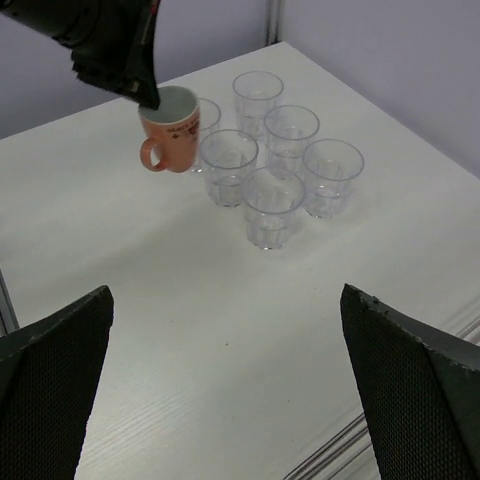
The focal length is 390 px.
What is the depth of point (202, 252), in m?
0.55
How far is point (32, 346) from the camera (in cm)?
9.1
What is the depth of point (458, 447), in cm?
7.2
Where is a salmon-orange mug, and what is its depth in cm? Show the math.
Pixel: (170, 127)
Endpoints: (169, 86), (169, 170)
Span in pixels = 170 - 86 = 84 px
True span ≈ 9.7 cm
Depth = focal length * true span / span in pixels = 390 * 9.7 / 84 = 45.0 cm
